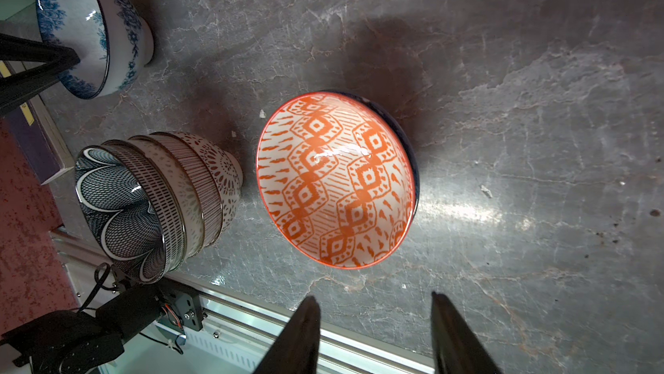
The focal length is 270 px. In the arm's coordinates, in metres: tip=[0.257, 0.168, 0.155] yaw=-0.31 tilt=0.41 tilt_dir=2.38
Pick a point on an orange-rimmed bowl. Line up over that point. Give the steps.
Orange-rimmed bowl: pixel (335, 172)
Spot straight below the gripper: (418, 214)
Offset right in the picture ≈ -0.082 m
Offset up in the picture ≈ 0.001 m
Picture right, in the arm's axes = (cos(yaw), sin(yaw)) = (cos(-0.31), sin(-0.31)) = (0.952, -0.305)
Picture up, in the arm's axes = (-sin(yaw), cos(yaw)) = (0.305, 0.952)
Move = offset right × picture right + offset up × picture up = -0.082 × (0.952, -0.305) + 0.001 × (0.305, 0.952) = (-0.078, 0.026) m
New position = tip + move = (0.257, 0.168) + (-0.078, 0.026) = (0.179, 0.194) m
Length of the move = √((-0.078)² + 0.026²) = 0.082 m
Lined up before moving (within 0.02 m)? 0.082 ≥ 0.02, so no
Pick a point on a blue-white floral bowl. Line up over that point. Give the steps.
Blue-white floral bowl: pixel (88, 19)
Spot straight below the gripper: (418, 214)
Offset right in the picture ≈ -0.367 m
Offset up in the picture ≈ 0.129 m
Picture right, in the arm's axes = (cos(yaw), sin(yaw)) = (cos(-0.31), sin(-0.31)) = (0.952, -0.305)
Picture up, in the arm's axes = (-sin(yaw), cos(yaw)) = (0.305, 0.952)
Move = offset right × picture right + offset up × picture up = -0.367 × (0.952, -0.305) + 0.129 × (0.305, 0.952) = (-0.310, 0.235) m
New position = tip + move = (0.257, 0.168) + (-0.310, 0.235) = (-0.053, 0.403) m
Length of the move = √((-0.310)² + 0.235²) = 0.389 m
Lined up before moving (within 0.02 m)? 0.389 ≥ 0.02, so no
